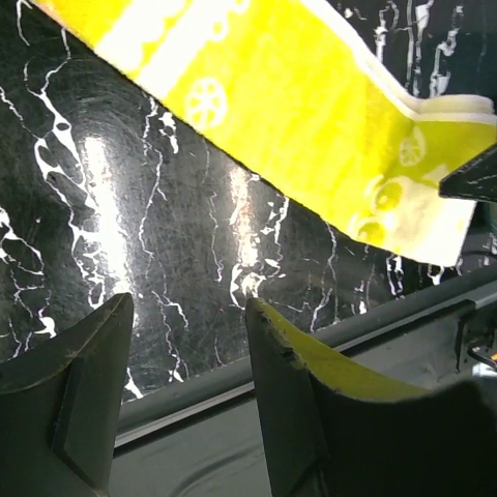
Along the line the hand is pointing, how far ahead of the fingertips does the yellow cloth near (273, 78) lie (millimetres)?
The yellow cloth near (273, 78): 190 millimetres.
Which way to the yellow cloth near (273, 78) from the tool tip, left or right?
Confirmed: right.
